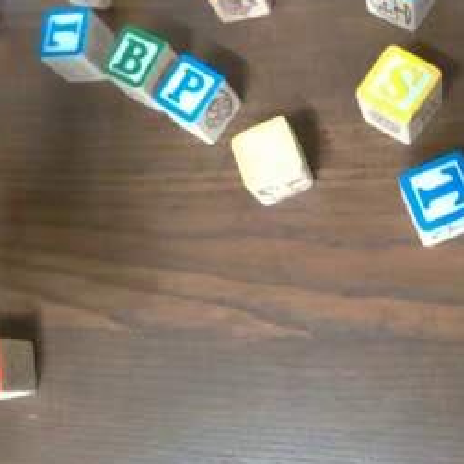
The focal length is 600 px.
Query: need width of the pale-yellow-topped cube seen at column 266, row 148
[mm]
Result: 31 mm
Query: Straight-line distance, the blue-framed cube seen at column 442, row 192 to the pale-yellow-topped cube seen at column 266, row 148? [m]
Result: 0.087 m
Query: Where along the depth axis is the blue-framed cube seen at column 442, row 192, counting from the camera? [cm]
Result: 26.6 cm
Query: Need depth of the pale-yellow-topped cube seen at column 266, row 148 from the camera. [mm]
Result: 293 mm
